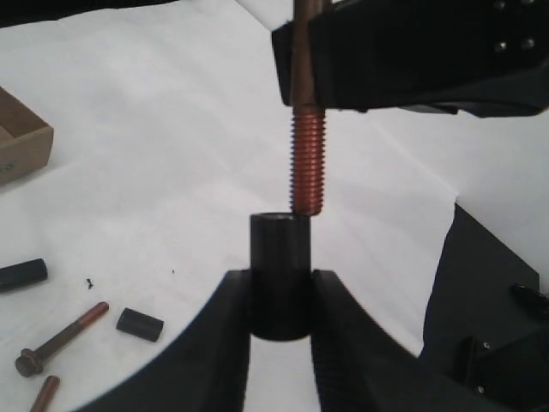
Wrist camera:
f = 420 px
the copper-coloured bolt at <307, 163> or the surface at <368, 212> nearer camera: copper-coloured bolt at <307, 163>
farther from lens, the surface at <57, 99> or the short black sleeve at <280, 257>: surface at <57, 99>
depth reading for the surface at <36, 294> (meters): 0.326
